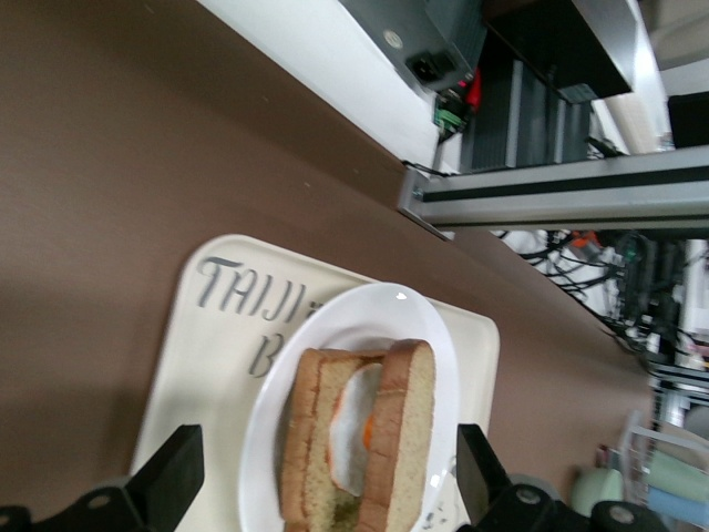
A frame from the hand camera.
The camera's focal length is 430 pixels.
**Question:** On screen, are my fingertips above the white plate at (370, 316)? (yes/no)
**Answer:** No.

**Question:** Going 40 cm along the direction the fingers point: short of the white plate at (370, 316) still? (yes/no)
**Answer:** No.

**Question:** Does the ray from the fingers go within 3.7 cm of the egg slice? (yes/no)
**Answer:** No.

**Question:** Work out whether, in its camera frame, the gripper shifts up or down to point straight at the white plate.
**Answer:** up

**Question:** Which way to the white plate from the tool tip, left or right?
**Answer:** right

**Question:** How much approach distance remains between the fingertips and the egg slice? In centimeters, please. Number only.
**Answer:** 12.2

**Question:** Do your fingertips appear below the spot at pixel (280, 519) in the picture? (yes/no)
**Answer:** No.

